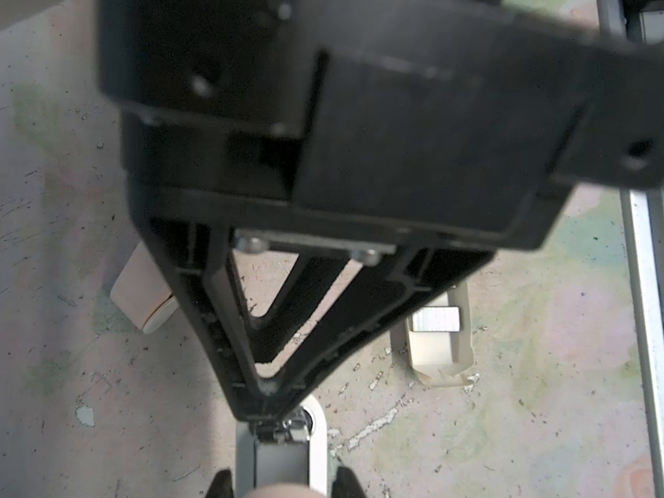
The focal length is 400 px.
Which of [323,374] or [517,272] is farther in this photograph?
[517,272]

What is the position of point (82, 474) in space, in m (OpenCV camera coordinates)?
(-0.138, 0.116, 0.207)

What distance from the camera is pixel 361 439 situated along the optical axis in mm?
223

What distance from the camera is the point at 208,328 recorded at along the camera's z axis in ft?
0.29

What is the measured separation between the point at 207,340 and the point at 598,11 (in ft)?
0.95

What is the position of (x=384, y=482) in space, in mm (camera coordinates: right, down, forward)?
(26, 117, 222)

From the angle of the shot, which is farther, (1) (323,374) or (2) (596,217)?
(2) (596,217)

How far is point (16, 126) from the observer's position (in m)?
0.22

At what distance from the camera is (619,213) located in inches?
9.74

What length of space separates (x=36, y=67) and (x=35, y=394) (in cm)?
18.1

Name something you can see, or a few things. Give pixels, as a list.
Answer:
- stapler [276,461]

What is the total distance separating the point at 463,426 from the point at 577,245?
113 mm

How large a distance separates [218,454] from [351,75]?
8.58 inches

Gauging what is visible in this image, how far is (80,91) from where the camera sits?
0.740 feet

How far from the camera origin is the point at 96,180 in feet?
0.73

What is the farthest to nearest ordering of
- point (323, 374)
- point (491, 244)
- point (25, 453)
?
point (25, 453) > point (323, 374) > point (491, 244)

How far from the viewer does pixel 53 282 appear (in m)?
0.21

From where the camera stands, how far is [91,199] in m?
0.22
